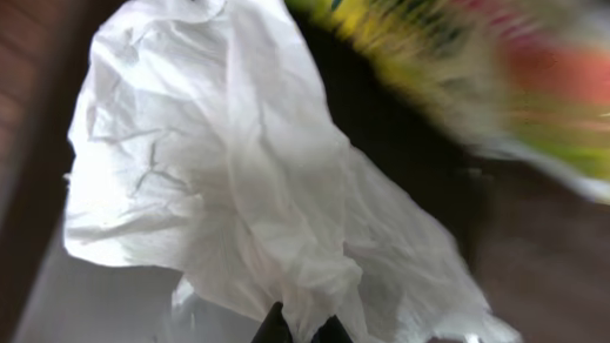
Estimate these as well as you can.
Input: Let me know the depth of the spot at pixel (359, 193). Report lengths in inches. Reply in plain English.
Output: I'd estimate 4.6 in.
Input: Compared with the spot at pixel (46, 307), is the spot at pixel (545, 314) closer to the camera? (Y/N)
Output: N
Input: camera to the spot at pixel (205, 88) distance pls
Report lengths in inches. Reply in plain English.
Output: 4.2 in or so.
